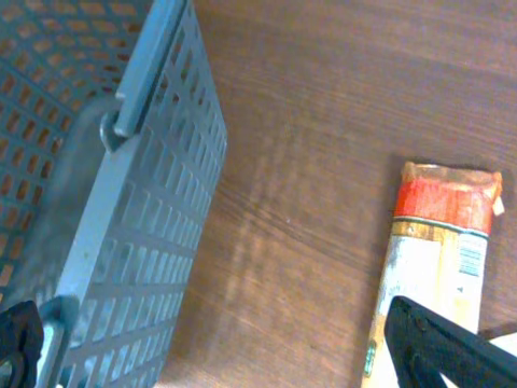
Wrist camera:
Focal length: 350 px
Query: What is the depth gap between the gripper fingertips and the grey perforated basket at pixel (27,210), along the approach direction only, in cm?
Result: Approx. 33 centimetres.
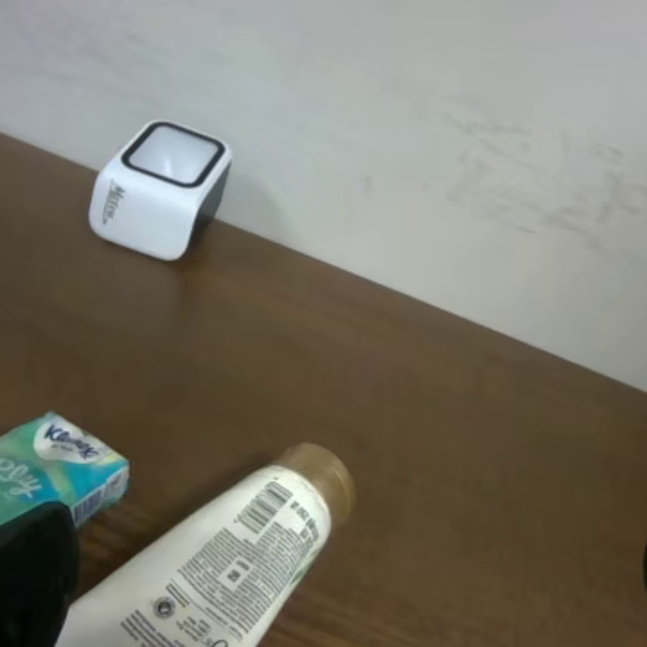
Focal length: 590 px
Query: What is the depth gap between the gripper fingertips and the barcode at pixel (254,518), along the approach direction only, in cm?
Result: Approx. 13 centimetres.
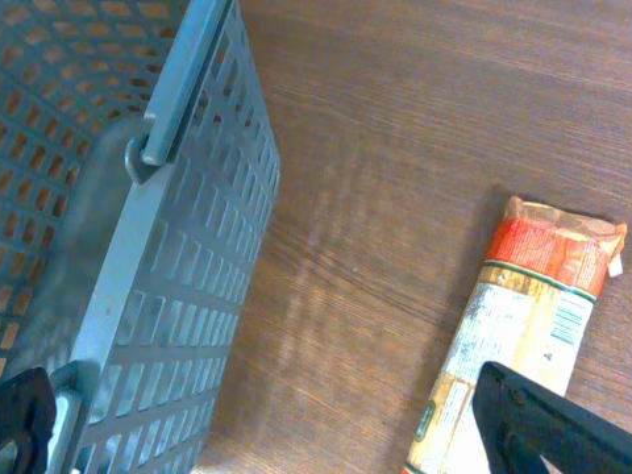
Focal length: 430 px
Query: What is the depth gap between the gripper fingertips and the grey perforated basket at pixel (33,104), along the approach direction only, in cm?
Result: Approx. 34 centimetres.
